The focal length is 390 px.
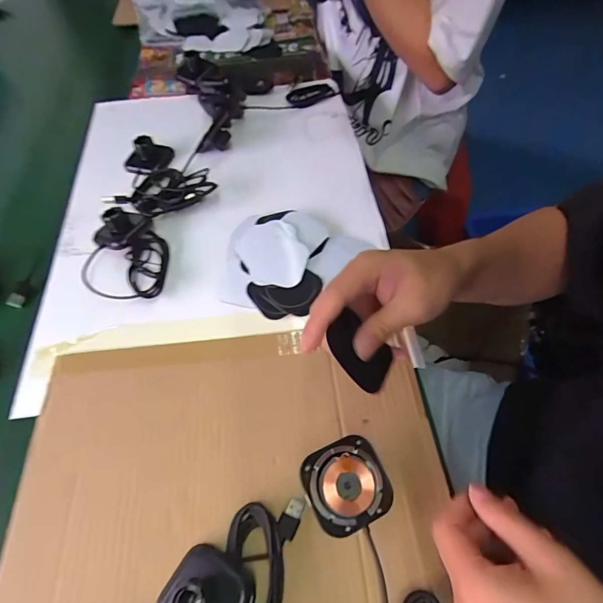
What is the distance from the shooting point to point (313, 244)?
43.8cm

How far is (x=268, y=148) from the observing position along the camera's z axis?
0.577 meters

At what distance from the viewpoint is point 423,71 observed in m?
0.703

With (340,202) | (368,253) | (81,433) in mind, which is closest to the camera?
(368,253)

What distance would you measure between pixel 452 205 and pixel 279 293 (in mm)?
670

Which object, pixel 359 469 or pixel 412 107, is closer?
pixel 359 469

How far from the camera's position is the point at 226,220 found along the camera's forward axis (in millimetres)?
497

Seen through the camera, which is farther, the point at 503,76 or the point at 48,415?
the point at 503,76

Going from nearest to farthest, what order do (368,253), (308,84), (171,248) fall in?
1. (368,253)
2. (171,248)
3. (308,84)

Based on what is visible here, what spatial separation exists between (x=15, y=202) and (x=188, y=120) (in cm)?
49.9

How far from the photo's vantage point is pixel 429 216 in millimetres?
927

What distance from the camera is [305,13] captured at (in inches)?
32.99

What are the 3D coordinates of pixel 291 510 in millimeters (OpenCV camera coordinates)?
(-8, 161, 284)

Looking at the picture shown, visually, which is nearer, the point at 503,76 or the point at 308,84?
the point at 308,84

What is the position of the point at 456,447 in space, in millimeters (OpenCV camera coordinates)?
(176, 168, 427)

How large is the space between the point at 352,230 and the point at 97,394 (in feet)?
1.043

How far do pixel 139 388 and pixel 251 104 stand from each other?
1.474 feet

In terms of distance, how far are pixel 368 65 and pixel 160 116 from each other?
0.355 meters

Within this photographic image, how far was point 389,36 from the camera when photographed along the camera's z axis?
0.662m

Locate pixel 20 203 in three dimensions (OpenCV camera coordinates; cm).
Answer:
(-60.9, -20.6, 86.8)

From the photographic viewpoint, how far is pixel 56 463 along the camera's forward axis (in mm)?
321

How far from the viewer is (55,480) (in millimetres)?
315

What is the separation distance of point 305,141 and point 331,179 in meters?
0.080
